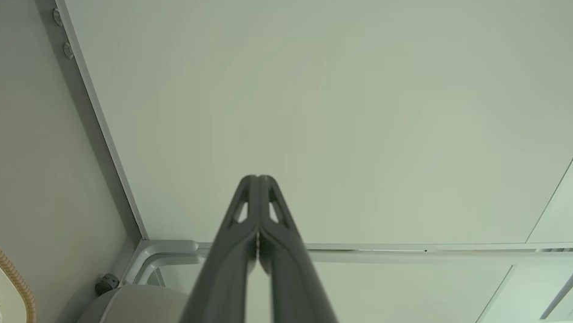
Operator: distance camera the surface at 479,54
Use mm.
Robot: 607 millimetres
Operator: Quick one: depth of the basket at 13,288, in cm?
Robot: 35.1 centimetres
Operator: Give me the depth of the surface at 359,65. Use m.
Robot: 0.620 metres
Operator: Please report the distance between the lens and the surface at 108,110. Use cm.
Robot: 66.0 centimetres
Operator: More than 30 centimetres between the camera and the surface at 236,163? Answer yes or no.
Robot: yes
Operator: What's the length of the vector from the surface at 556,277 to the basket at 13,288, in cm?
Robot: 136.8 centimetres
